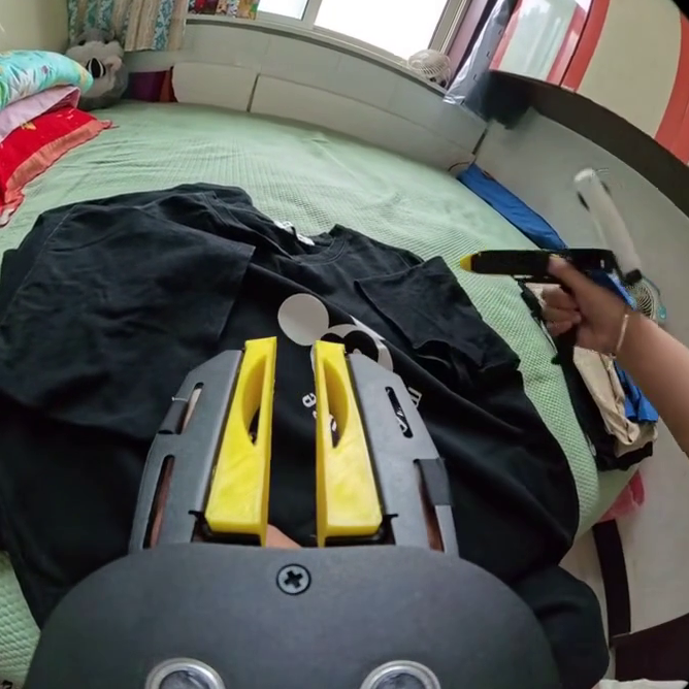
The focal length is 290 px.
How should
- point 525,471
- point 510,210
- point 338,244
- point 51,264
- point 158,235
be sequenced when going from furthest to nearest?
point 510,210 > point 338,244 > point 525,471 > point 158,235 > point 51,264

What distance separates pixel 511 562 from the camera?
0.237 meters

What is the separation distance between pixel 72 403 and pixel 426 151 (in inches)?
82.38

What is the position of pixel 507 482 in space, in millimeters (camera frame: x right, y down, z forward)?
(189, 149, 281)

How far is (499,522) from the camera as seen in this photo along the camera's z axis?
26.2 cm

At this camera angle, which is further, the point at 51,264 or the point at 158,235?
the point at 158,235

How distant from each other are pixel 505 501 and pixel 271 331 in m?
0.316

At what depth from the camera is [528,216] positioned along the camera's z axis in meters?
1.332

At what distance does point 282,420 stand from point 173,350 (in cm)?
10.7

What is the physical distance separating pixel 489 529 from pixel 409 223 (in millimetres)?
641

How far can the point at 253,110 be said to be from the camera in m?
1.197

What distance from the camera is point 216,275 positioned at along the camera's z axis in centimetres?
25.5

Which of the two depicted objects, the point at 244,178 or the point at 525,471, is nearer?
the point at 525,471

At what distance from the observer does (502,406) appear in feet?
1.198

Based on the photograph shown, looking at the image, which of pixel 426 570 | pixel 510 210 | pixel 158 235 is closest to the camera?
pixel 426 570

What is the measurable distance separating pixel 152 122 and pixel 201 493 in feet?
4.149

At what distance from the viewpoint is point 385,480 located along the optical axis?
0.237 feet

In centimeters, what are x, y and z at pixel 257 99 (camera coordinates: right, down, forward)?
(-39.7, -129.4, 116.3)

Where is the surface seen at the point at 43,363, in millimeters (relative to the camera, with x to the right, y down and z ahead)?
(-217, 11, 137)

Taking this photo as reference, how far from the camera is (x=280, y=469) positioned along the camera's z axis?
0.211m

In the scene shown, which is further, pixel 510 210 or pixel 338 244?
pixel 510 210

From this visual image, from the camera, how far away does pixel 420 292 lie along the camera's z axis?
0.464 meters

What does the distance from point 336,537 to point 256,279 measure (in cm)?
26.0
